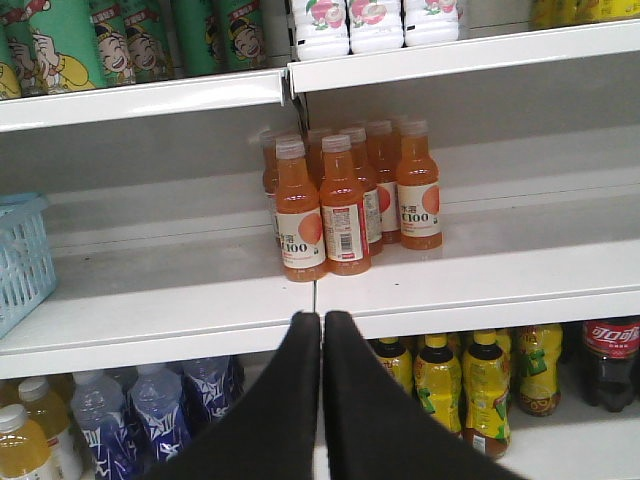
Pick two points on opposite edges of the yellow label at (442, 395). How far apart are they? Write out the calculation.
Physical size ≈ 5.9 cm
Opposite edges: (417, 395), (459, 395)
Size in the image = 459 - 417 = 42 px
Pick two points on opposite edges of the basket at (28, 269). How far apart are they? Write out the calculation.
Physical size ≈ 18.2 cm
Opposite edges: (28, 193), (28, 313)
Size in the image = 313 - 193 = 120 px
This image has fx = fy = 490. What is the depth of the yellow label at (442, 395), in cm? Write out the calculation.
Distance from the camera = focal length · physical size / size in the image = 490 · 5.9 / 42 = 68.8 cm
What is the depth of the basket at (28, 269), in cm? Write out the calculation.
Distance from the camera = focal length · physical size / size in the image = 490 · 18.2 / 120 = 74.3 cm
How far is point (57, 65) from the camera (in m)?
0.537
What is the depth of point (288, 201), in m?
0.673
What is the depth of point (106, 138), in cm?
87.5
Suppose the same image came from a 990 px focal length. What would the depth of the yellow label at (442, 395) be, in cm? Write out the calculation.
Distance from the camera = focal length · physical size / size in the image = 990 · 5.9 / 42 = 139.1 cm
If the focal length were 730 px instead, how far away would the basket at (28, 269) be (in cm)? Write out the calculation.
Distance from the camera = focal length · physical size / size in the image = 730 · 18.2 / 120 = 110.7 cm
